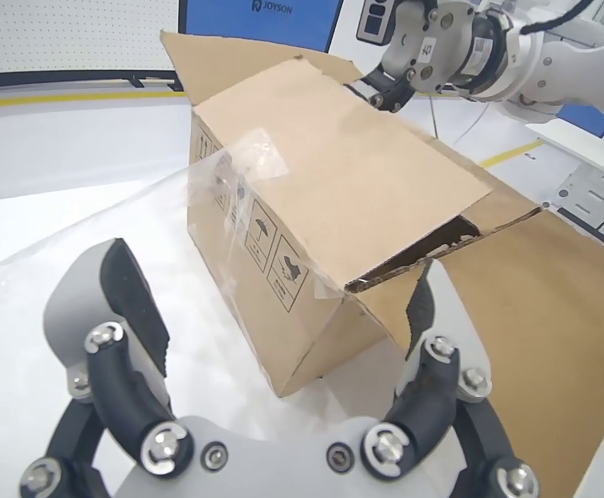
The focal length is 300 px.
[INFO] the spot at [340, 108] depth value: 26 cm
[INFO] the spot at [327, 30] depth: 272 cm
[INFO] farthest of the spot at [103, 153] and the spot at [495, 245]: The spot at [103, 153]
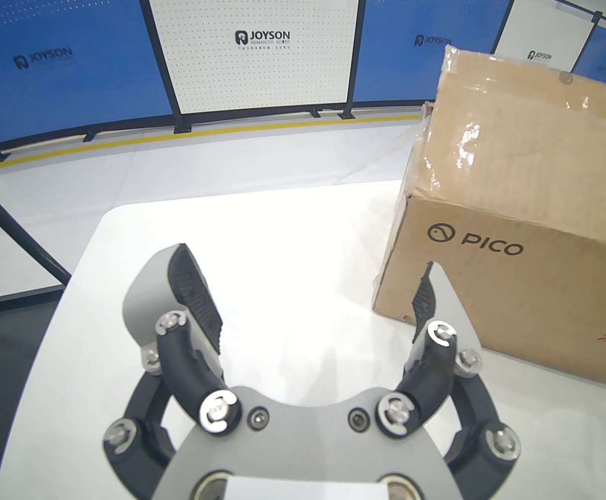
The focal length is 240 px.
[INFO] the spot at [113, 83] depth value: 164 cm
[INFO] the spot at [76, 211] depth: 130 cm
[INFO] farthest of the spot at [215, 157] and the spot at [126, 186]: The spot at [215, 157]
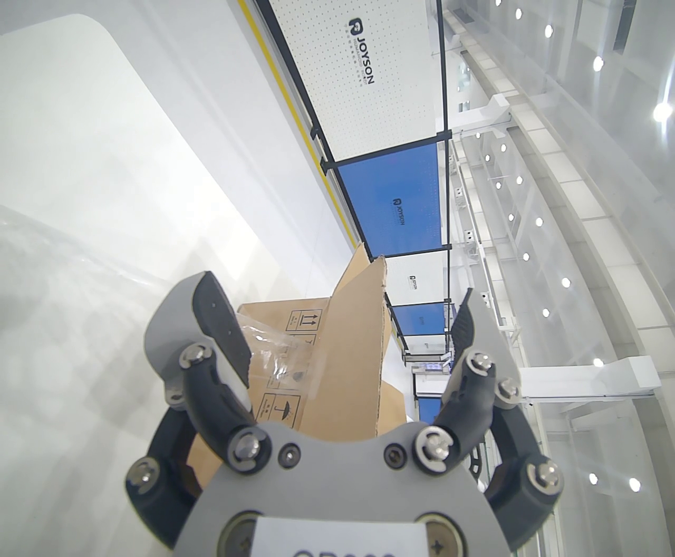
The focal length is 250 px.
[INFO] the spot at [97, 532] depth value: 19 cm
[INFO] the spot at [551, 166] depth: 733 cm
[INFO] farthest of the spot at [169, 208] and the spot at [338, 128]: The spot at [338, 128]
